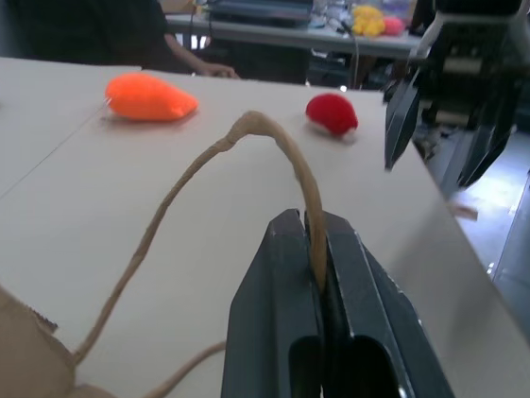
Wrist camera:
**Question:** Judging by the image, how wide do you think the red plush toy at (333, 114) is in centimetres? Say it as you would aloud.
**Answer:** Seven centimetres.

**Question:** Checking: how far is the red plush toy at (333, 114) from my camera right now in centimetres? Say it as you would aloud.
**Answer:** Forty-eight centimetres.

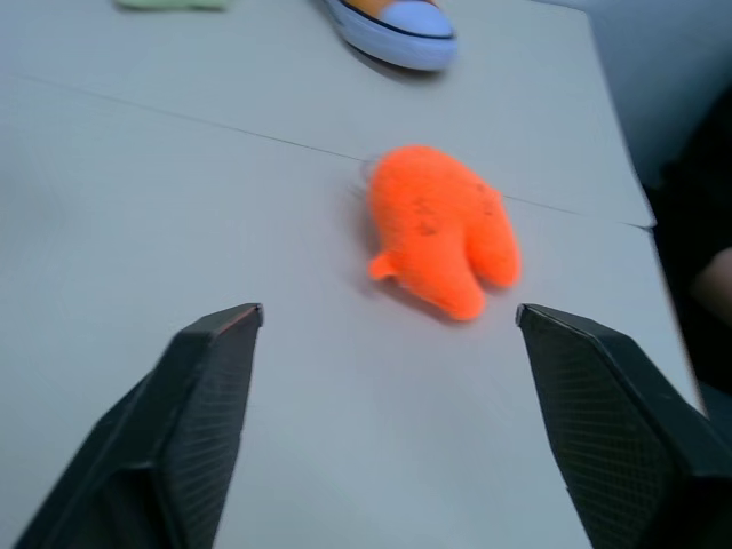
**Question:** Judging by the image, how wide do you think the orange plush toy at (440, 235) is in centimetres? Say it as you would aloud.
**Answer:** Ten centimetres.

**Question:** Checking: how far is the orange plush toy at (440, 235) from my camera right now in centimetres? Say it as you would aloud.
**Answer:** Twenty-three centimetres.

